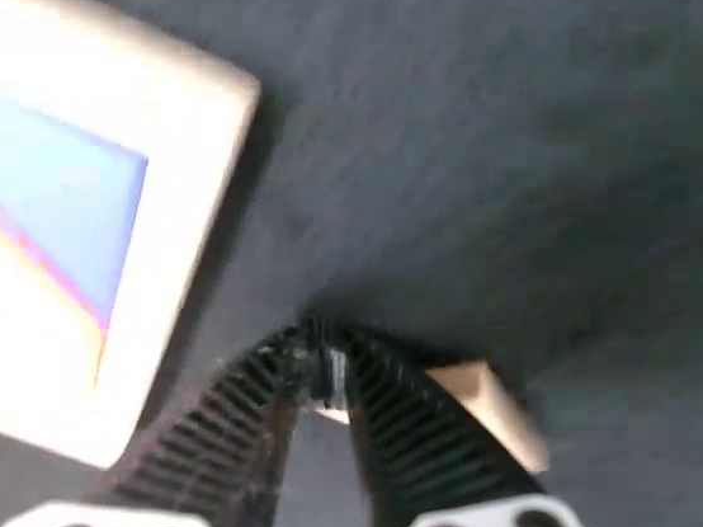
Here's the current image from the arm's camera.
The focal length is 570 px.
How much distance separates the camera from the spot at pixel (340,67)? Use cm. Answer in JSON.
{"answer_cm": 7.6}
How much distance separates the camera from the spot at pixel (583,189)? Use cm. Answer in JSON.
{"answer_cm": 7.9}
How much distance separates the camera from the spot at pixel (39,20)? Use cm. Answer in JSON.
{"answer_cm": 7.5}
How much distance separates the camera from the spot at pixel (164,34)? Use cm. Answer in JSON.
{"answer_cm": 7.8}
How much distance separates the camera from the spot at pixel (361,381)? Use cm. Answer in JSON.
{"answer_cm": 10.7}
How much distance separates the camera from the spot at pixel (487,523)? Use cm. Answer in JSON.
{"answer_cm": 7.5}
